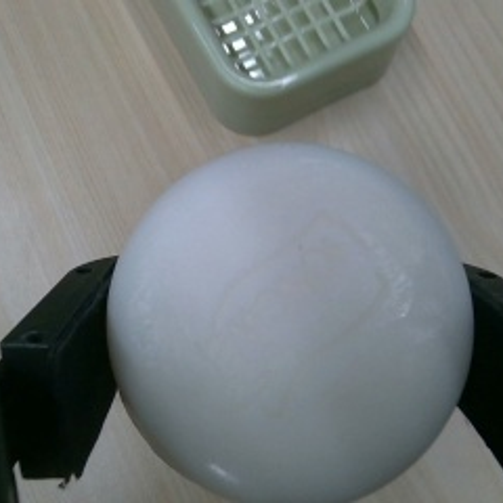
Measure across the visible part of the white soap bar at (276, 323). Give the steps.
Actual span ≈ 5.9 cm
Endpoints: (110, 323), (470, 323)
Apparent span = 470 − 110 = 360 px
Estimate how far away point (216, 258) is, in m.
0.071
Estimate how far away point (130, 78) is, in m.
0.200
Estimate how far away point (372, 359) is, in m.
0.068
